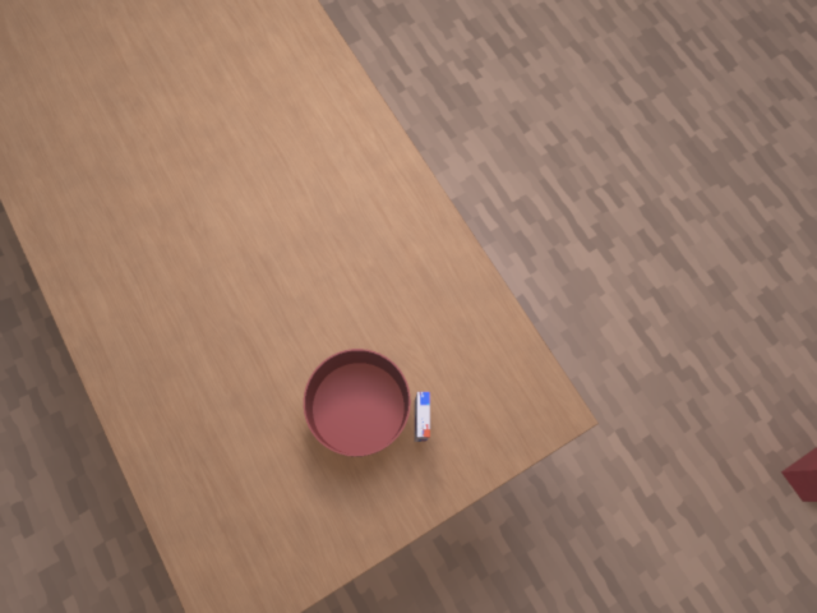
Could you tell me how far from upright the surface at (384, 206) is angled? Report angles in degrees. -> 90 deg
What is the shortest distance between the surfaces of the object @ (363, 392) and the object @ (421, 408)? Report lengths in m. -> 0.011 meters
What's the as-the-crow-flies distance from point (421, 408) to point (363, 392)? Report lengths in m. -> 0.155 meters
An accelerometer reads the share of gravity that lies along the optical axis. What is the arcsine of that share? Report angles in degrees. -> 73 deg
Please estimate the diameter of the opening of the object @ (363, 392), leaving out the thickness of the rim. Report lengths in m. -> 0.187 meters
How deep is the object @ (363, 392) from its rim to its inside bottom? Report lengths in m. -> 0.089 meters
